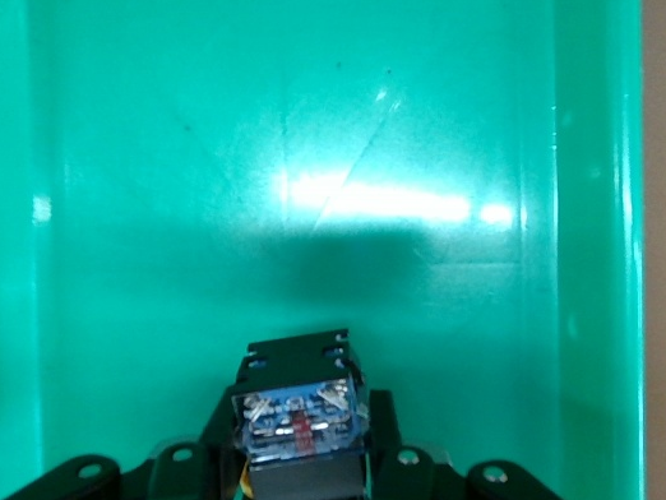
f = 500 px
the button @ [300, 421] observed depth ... 5 inches
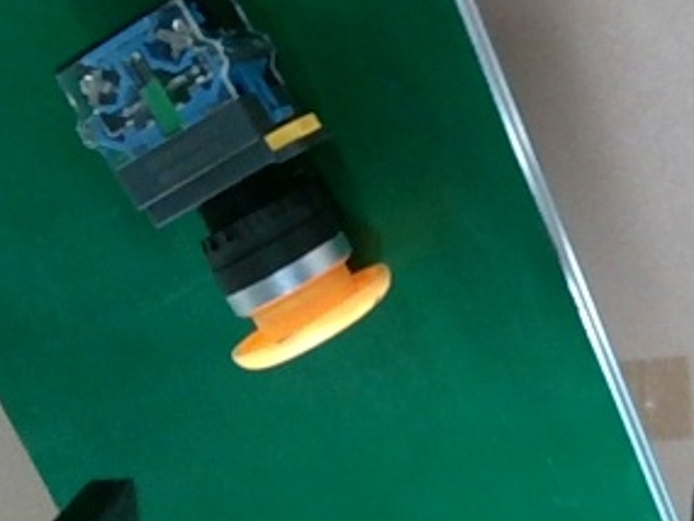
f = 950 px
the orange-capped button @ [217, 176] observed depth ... 8 inches
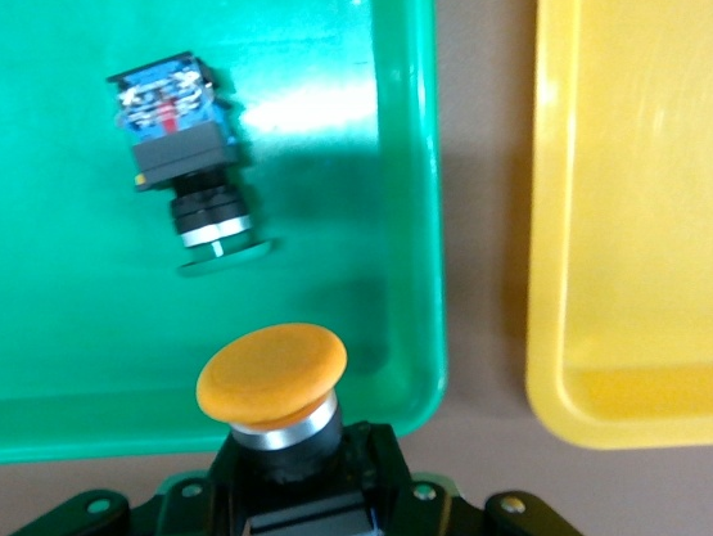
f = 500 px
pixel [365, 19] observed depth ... 8 inches
